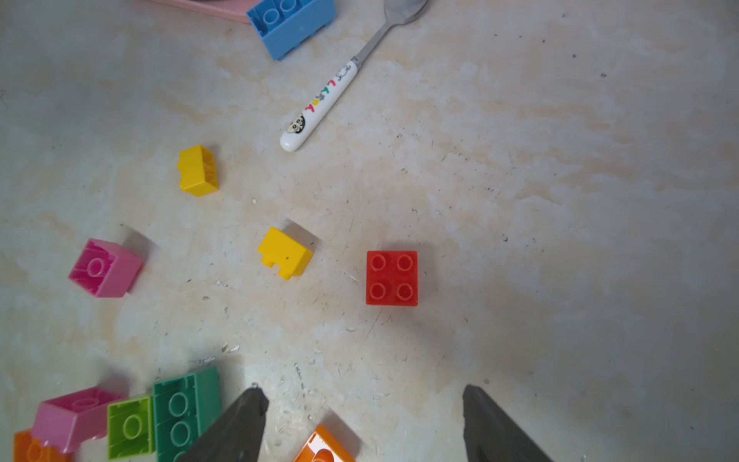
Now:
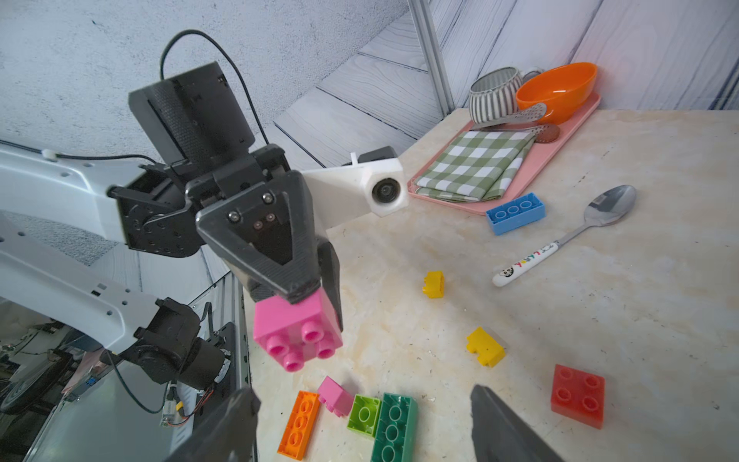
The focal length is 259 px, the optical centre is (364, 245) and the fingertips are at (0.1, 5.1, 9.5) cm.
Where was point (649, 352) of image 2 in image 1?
[455, 197]
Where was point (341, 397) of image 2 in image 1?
[80, 423]
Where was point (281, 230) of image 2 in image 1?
out of view
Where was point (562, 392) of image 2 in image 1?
[376, 289]
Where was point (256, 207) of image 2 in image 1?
out of view
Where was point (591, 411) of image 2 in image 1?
[406, 300]
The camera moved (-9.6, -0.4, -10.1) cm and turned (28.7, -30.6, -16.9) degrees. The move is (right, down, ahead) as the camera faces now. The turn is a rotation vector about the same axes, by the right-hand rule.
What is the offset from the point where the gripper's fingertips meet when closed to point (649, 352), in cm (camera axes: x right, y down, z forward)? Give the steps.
Same point in image 1: (455, 197)
Lens distortion: small, but non-square pixels can throw off triangulation
Depth by eye ~ 21.2 cm
Right of the camera ~ 23.5 cm
Down from the camera ~ 8.1 cm
Offset = (right, down, depth) - fingertips = (23.5, 8.1, 21.2) - (0.1, 5.1, 9.5) = (23.4, 3.0, 11.7) cm
If I closed now, would that point be between the fingertips? no
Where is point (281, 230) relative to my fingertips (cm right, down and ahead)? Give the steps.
Same point in image 1: out of view, so can't triangulate
Depth by eye ~ 15.2 cm
Right of the camera = (x - centre x) * depth / focal length = (281 - 364) * 15.2 / 259 = -4.9 cm
Down from the camera = (y - centre y) * depth / focal length = (230 - 245) * 15.2 / 259 = -0.9 cm
Offset = (right, down, depth) - fingertips = (-4.9, -0.9, 15.2) - (0.1, 5.1, 9.5) = (-5.0, -6.0, 5.7) cm
If I closed now, would that point be between the fingertips? no
